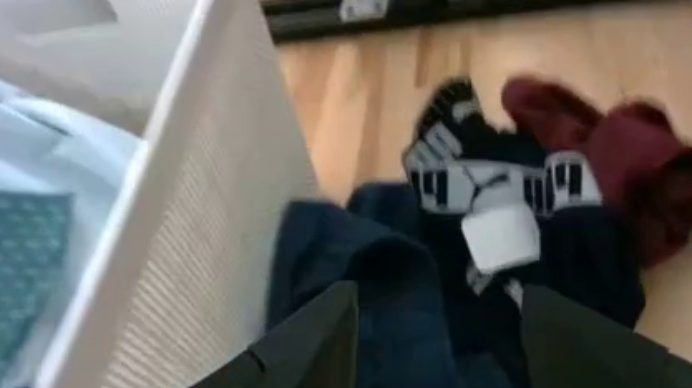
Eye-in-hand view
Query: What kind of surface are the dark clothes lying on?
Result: A light wood-grain surface
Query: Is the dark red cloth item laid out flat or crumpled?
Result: The dark red cloth item is crumpled.
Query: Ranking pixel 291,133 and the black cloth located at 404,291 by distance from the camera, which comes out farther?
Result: Pixel 291,133.
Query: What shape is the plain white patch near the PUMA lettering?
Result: Roughly square
